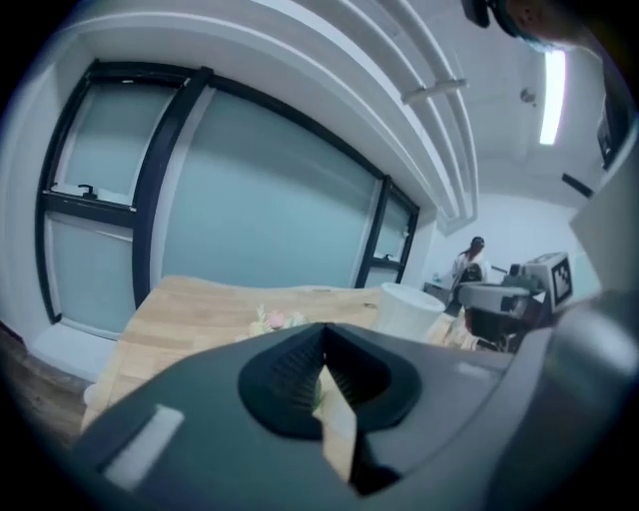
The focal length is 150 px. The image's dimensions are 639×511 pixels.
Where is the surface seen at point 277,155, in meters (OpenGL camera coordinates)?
(-0.288, 0.618, -0.851)

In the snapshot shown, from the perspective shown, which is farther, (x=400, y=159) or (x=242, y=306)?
(x=400, y=159)

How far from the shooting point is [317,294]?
0.709 meters

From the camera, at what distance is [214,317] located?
1.090 ft

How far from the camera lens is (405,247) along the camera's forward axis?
200.7cm

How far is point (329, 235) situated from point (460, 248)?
8.485 feet

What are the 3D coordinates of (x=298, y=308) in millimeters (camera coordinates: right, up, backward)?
(-87, -211, -524)

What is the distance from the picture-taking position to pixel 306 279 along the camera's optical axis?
47.10 inches

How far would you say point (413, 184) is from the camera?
1.354m

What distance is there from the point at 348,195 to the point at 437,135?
34.93 inches

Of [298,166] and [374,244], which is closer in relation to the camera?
[298,166]

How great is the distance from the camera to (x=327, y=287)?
0.872 meters

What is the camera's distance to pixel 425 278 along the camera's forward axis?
2047mm

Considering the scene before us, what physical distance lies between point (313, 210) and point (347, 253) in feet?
1.800

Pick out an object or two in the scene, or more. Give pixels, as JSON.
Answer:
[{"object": "person", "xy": [469, 262]}, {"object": "flowers", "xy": [276, 320]}]

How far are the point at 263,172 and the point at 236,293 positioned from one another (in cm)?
72.8

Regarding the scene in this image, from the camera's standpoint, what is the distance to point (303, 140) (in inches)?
36.01

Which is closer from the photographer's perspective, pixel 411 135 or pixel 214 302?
pixel 214 302
